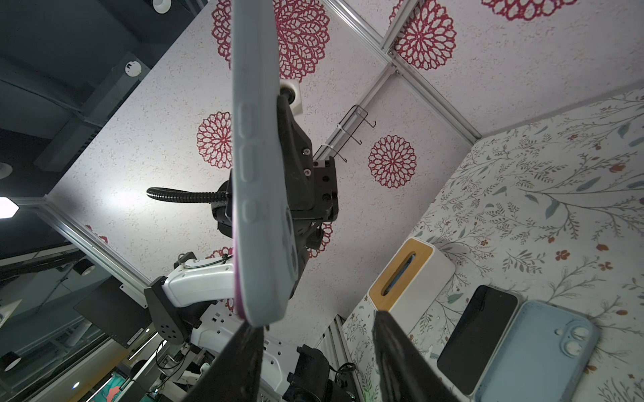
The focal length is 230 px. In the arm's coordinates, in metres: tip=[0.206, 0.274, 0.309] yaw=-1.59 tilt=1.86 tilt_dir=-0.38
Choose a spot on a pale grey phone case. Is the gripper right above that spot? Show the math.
Pale grey phone case: pixel (257, 194)
Spot straight below the gripper: below the picture
Error right in the picture ≈ 0.028 m
Error up in the picture ≈ -0.027 m, ignoring height (the point only appears above the landing spot because of the viewpoint)
Picture right, in the arm's axes = (cos(yaw), sin(yaw)) = (cos(-1.59), sin(-1.59)) = (-0.019, -1.000)
Picture up, in the arm's axes = (-sin(yaw), cos(yaw)) = (1.000, -0.019)
Move = error right × picture right + error up × picture up = 0.028 × (-0.019, -1.000) + (-0.027) × (1.000, -0.019) = (-0.028, -0.027) m
New position = tip + move = (0.206, 0.274) + (-0.028, -0.027) = (0.178, 0.247) m
Length of the move = √((-0.028)² + (-0.027)²) = 0.039 m
Lined up (within 0.02 m)? 0.039 ≥ 0.02, so no
